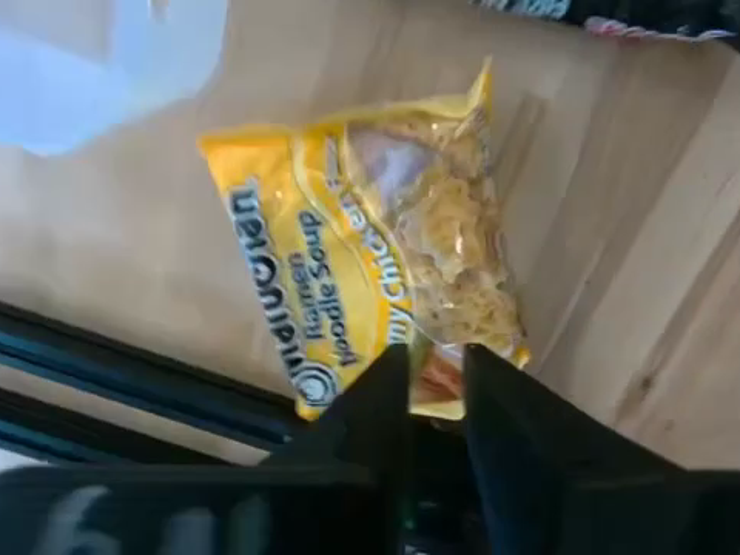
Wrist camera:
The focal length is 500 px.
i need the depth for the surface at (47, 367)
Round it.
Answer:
Approximately 24 centimeters.
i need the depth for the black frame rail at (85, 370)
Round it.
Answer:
Approximately 24 centimeters.
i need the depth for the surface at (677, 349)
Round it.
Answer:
Approximately 22 centimeters.
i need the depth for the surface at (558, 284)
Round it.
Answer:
Approximately 21 centimeters.
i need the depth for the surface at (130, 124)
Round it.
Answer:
Approximately 21 centimeters.
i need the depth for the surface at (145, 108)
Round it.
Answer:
Approximately 20 centimeters.
